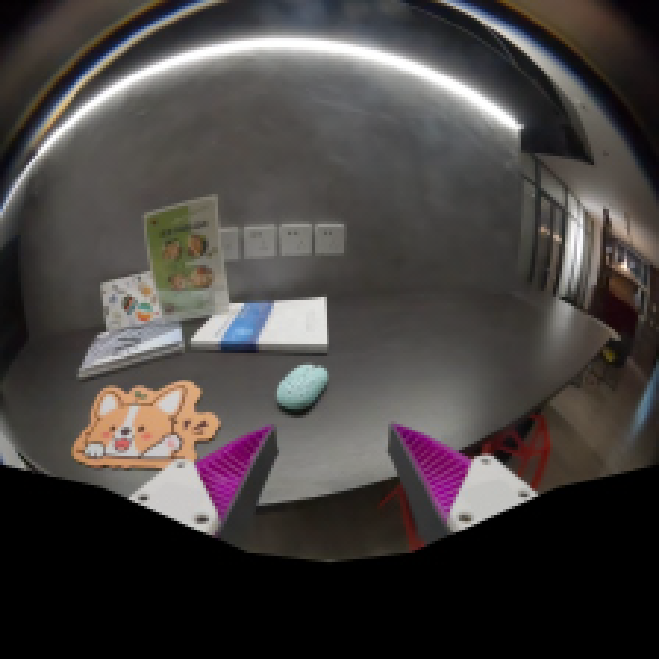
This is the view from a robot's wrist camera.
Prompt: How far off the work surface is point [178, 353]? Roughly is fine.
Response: 0 cm.

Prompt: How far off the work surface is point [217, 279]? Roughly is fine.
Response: 11 cm.

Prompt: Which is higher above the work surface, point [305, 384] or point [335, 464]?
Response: Point [305, 384].

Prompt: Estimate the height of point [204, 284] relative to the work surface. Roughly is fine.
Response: 10 cm.

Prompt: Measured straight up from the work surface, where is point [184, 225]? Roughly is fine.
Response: 26 cm.

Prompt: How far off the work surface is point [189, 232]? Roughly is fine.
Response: 24 cm.

